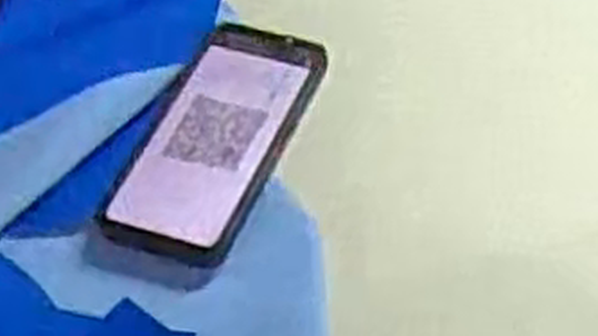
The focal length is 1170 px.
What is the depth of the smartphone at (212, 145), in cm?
70.3
